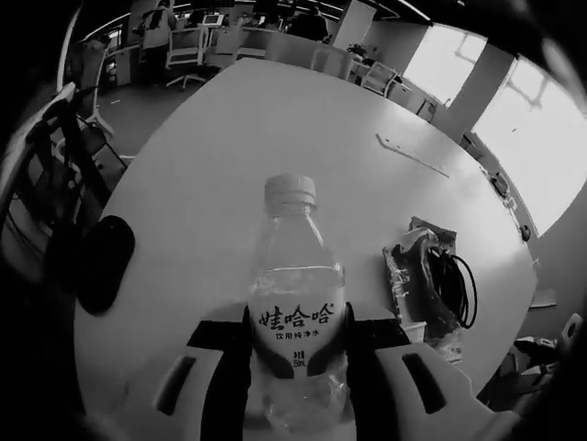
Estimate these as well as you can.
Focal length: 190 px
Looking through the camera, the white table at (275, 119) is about 32.7 centimetres away.
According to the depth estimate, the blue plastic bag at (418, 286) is 17.4 centimetres from the camera.
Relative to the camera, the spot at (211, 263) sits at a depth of 16.1 centimetres.
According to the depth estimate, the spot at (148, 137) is 119.9 centimetres from the camera.
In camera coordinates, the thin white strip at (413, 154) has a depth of 44.3 centimetres.
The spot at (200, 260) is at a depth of 15.9 centimetres.
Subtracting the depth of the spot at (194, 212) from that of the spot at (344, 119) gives 23.7 centimetres.
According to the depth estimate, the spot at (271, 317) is 8.5 centimetres from the camera.
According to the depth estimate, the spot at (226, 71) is 45.9 centimetres from the camera.
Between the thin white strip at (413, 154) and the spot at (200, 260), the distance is 53.9 centimetres.
